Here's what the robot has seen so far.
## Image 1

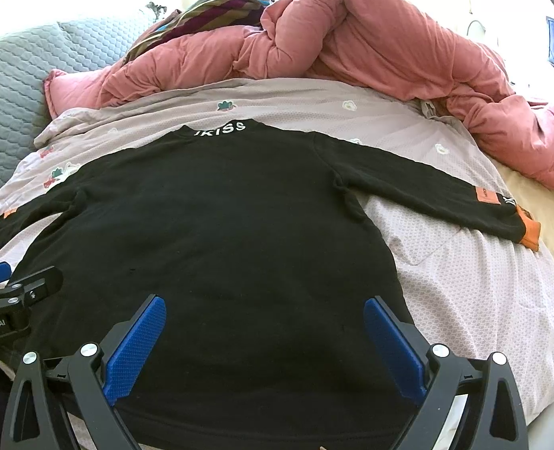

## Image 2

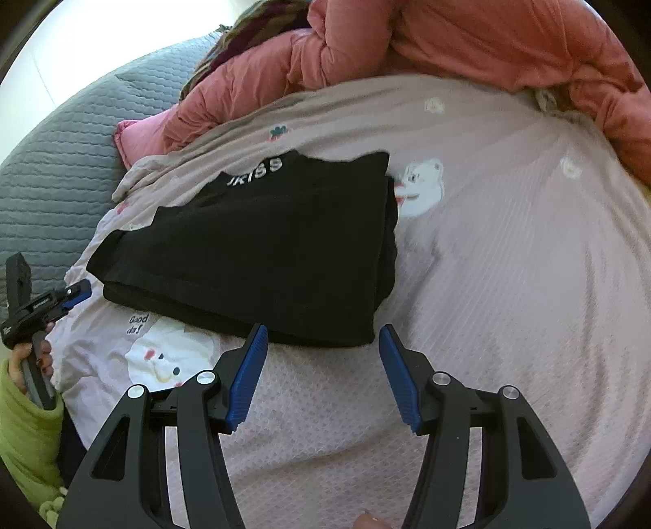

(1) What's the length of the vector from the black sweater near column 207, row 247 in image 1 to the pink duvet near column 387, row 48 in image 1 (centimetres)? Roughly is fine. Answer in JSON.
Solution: {"estimate_cm": 58}
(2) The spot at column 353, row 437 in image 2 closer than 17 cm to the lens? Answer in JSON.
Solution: {"estimate": true}
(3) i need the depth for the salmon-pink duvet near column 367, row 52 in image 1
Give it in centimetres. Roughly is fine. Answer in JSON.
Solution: {"estimate_cm": 48}
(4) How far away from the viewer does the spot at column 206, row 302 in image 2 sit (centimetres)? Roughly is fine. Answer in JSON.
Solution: {"estimate_cm": 18}
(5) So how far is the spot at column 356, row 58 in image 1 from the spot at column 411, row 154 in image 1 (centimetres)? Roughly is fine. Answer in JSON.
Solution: {"estimate_cm": 36}
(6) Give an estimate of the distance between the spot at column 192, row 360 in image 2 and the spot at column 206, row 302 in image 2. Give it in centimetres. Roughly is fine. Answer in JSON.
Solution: {"estimate_cm": 6}
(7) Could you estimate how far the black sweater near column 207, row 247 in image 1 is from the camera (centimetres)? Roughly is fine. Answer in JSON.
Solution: {"estimate_cm": 22}
